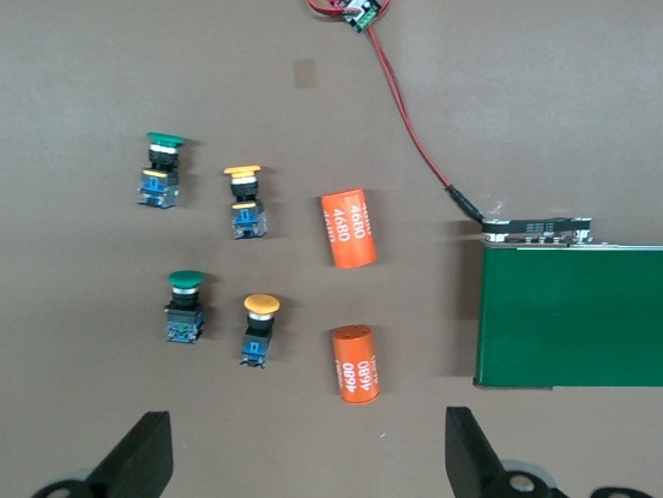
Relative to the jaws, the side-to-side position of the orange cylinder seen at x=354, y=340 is 25 millimetres to the right.
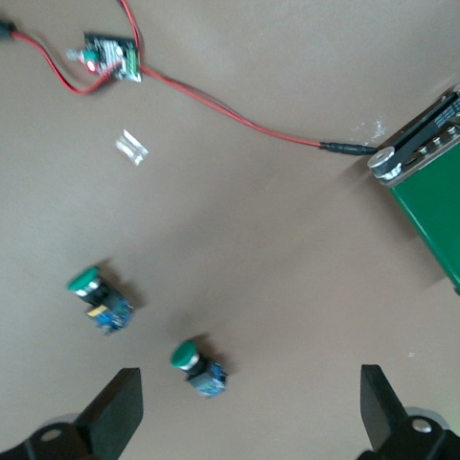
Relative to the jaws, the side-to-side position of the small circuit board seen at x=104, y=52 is 150 millimetres to the left.
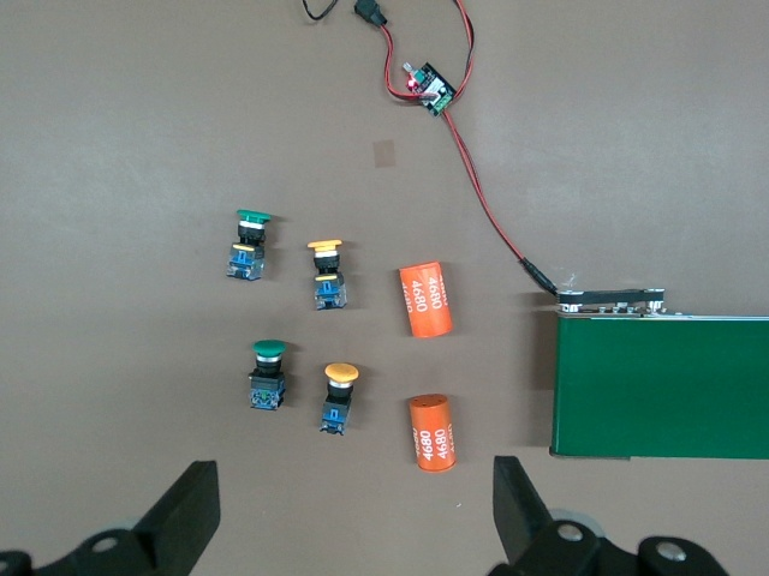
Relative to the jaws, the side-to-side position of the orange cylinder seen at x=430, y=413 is 57 millimetres to the right.
